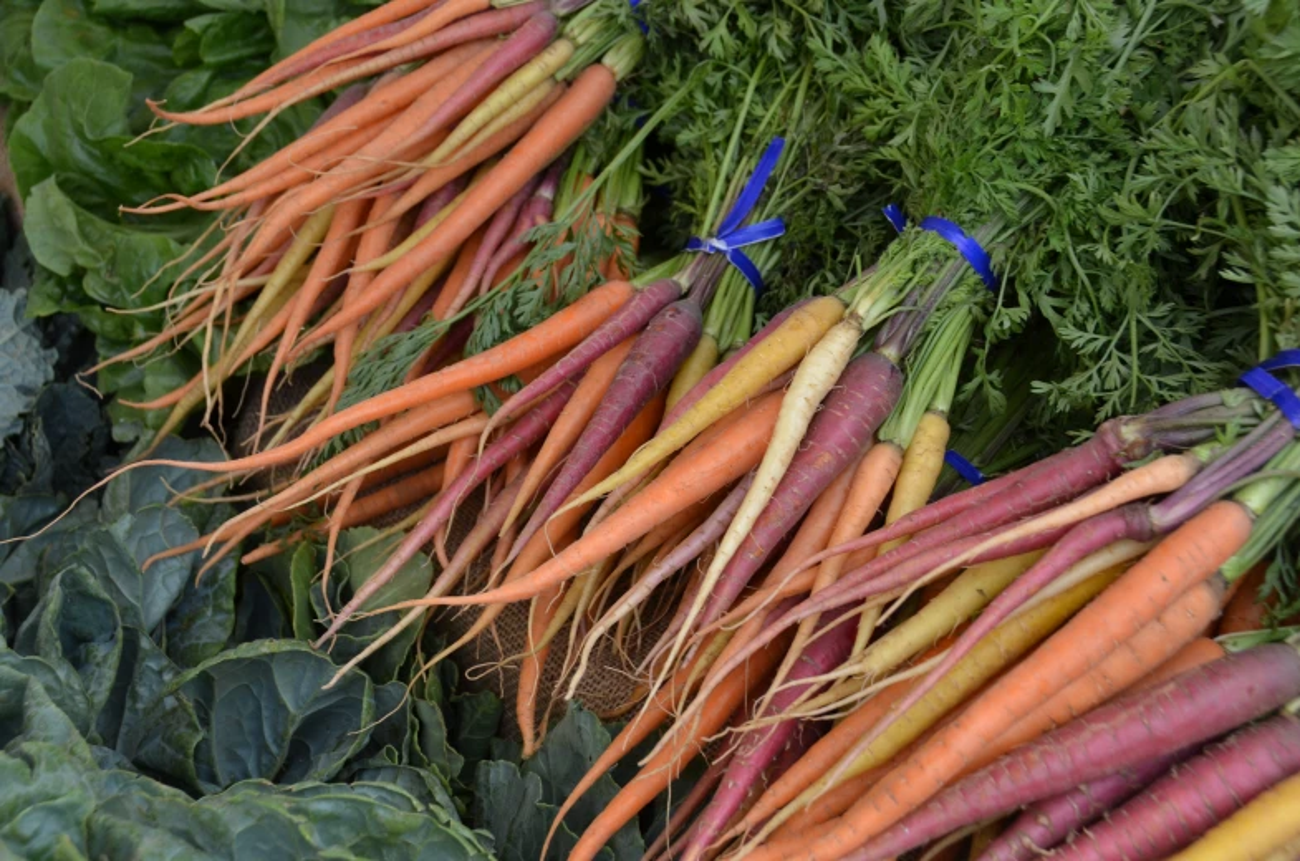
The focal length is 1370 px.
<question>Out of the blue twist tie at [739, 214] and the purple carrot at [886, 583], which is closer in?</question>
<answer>purple carrot</answer>
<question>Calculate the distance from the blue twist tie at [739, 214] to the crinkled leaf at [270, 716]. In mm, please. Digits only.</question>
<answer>276</answer>
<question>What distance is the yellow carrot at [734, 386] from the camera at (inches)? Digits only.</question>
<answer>20.4</answer>
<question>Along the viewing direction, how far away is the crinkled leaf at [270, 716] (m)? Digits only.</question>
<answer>0.539</answer>
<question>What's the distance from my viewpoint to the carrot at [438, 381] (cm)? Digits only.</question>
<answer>55.6</answer>
